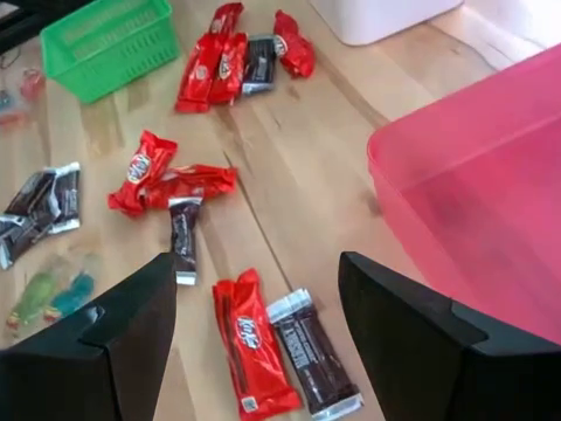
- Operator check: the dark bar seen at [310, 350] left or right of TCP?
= right
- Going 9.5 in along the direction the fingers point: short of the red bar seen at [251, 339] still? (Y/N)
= N
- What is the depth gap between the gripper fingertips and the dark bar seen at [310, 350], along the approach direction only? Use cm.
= 9.2
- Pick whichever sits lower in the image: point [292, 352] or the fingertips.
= point [292, 352]
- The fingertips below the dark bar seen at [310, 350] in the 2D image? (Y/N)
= N
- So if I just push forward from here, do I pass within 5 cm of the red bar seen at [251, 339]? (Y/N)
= N
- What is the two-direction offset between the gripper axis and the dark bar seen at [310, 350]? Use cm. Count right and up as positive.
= [3.8, -10.9]
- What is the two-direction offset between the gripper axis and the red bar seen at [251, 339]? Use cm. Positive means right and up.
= [0.2, -10.6]
